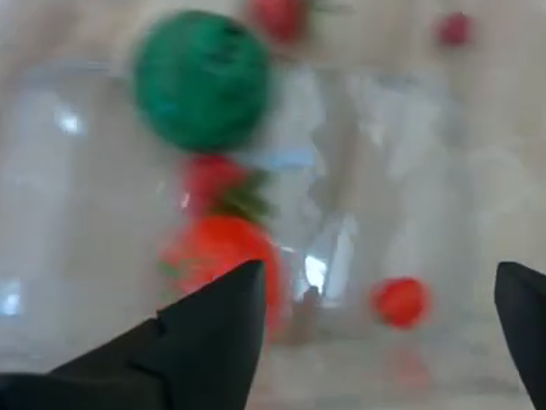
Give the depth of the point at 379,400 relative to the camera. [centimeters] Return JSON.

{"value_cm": 22.3}

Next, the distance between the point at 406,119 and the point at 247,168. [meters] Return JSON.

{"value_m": 0.094}

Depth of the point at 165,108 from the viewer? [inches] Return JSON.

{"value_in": 7.4}

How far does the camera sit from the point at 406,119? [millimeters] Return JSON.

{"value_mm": 254}

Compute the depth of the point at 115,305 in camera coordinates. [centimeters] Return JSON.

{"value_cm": 22.3}

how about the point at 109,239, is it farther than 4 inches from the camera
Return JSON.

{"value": true}

